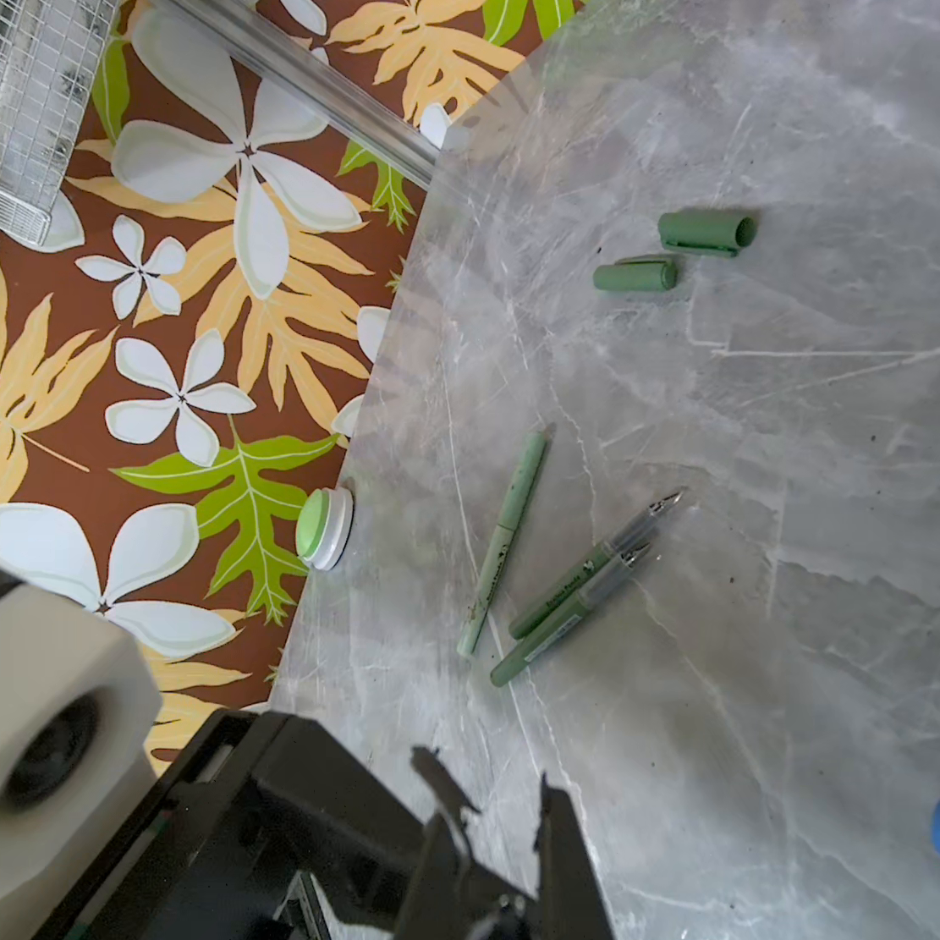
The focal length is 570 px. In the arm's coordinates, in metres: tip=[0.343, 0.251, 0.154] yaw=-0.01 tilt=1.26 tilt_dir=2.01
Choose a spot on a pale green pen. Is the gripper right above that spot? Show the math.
Pale green pen: at (524, 477)
Spot straight below the gripper: (873, 851)
Gap right in the picture ≈ -0.128 m
Gap up in the picture ≈ 0.190 m
Picture right, in the arm's axes = (cos(yaw), sin(yaw)) = (cos(-0.01), sin(-0.01)) = (1.000, -0.010)
Picture up, in the arm's axes = (-sin(yaw), cos(yaw)) = (0.010, 1.000)
Move = gap right · picture right + gap up · picture up = -0.128 · (1.000, -0.010) + 0.190 · (0.010, 1.000) = (-0.126, 0.191) m
Target = tip + move = (0.343, 0.251) + (-0.126, 0.191) = (0.217, 0.442) m
Length of the move = √((-0.126)² + 0.191²) = 0.229 m
Lined up (within 0.02 m)? 0.229 ≥ 0.02, so no
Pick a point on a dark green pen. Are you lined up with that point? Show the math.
Dark green pen: at (581, 604)
Spot straight below the gripper: (873, 851)
Gap right in the picture ≈ -0.094 m
Gap up in the picture ≈ 0.101 m
Picture right, in the arm's axes = (cos(yaw), sin(yaw)) = (cos(-0.01), sin(-0.01)) = (1.000, -0.010)
Picture up, in the arm's axes = (-sin(yaw), cos(yaw)) = (0.010, 1.000)
Move = gap right · picture right + gap up · picture up = -0.094 · (1.000, -0.010) + 0.101 · (0.010, 1.000) = (-0.093, 0.102) m
Target = tip + move = (0.343, 0.251) + (-0.093, 0.102) = (0.250, 0.353) m
Length of the move = √((-0.093)² + 0.102²) = 0.138 m
Lined up (within 0.02 m)? 0.138 ≥ 0.02, so no
